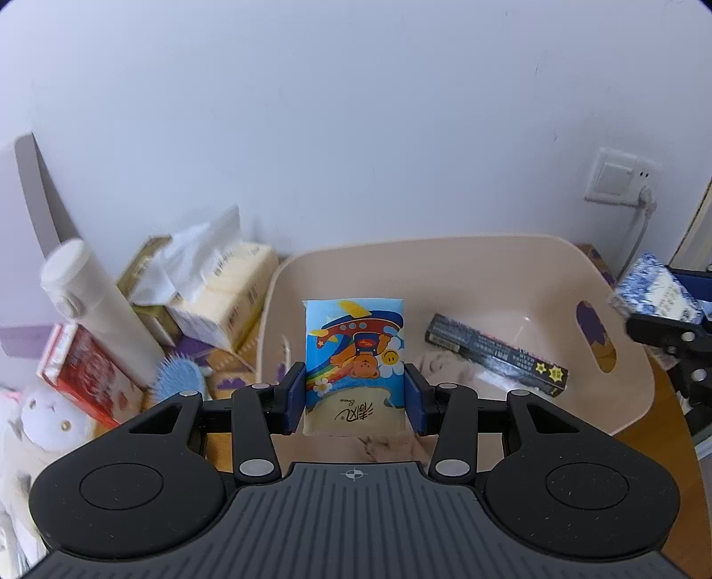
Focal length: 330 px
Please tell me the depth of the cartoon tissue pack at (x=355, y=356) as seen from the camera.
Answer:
5.0 inches
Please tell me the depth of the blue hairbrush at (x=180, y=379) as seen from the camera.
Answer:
12.3 inches
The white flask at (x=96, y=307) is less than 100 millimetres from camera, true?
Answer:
no
